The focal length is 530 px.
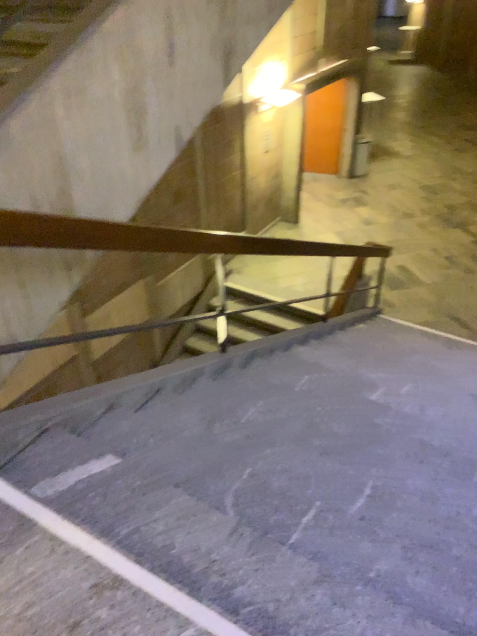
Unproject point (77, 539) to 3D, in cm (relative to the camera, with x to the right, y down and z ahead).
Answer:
(-45, 65, 150)

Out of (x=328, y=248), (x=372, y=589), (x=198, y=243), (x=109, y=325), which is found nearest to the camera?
(x=372, y=589)

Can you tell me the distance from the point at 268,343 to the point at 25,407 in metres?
2.23

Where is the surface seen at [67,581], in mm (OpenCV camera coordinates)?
(-451, 716, 1408)

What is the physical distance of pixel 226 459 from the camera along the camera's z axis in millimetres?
2219

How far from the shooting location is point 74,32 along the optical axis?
2023 mm

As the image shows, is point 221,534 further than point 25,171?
No

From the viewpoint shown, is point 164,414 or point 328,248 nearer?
point 164,414

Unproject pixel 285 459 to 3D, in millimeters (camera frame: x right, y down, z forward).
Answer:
(210, 648, 2320)

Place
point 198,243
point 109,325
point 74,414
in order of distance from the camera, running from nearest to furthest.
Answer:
point 74,414 < point 109,325 < point 198,243

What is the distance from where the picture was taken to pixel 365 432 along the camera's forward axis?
281cm

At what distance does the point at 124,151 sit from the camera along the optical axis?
92.5 inches

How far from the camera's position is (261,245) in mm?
3188

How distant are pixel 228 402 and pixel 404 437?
966mm

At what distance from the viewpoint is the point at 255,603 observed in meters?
1.50

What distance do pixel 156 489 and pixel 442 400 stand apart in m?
2.43

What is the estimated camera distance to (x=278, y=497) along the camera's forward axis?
2027 mm

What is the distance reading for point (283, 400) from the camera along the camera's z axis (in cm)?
304

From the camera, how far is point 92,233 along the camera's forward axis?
2055mm

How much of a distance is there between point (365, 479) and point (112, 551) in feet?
3.93

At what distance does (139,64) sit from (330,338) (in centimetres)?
308

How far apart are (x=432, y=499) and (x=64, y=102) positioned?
216 centimetres

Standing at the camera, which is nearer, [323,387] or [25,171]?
[25,171]
